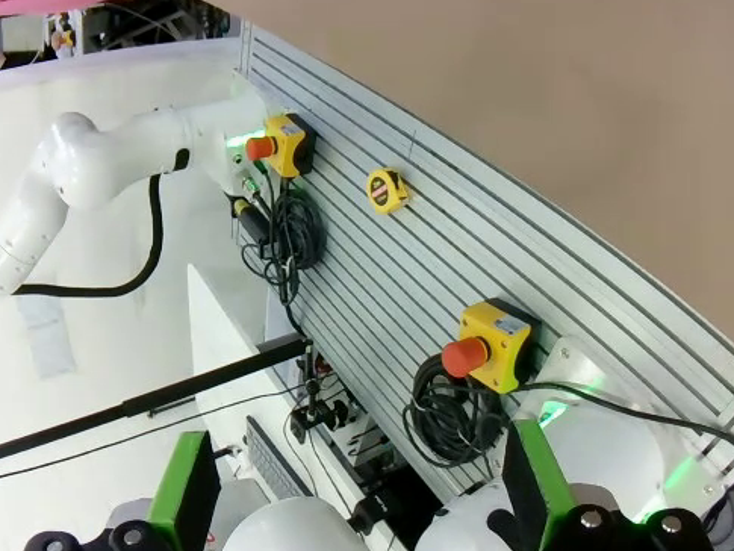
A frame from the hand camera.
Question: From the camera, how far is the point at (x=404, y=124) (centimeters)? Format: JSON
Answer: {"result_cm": 68.9}

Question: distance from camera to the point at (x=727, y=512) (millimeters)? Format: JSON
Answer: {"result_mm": 1234}

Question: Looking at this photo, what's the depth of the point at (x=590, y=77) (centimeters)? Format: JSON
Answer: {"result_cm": 31.8}

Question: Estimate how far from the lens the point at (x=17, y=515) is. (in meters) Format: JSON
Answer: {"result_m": 2.020}

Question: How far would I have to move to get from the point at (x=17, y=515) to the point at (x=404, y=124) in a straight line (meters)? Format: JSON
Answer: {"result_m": 2.517}

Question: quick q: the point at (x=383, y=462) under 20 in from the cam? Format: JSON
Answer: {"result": false}

